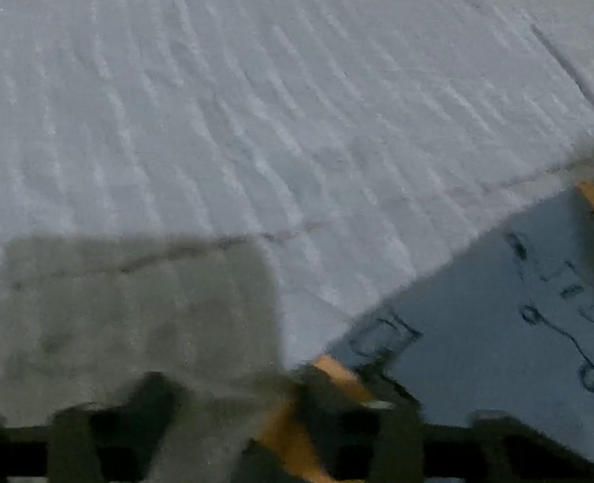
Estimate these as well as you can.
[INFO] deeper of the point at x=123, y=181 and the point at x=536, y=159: point at x=536, y=159
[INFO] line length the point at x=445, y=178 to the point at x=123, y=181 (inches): 5.8
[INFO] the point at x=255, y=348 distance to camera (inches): 6.7
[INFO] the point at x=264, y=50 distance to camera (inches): 11.1
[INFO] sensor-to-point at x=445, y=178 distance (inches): 9.3
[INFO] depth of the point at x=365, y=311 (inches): 7.3
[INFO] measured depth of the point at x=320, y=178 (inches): 8.8
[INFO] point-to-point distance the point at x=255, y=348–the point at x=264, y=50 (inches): 7.3
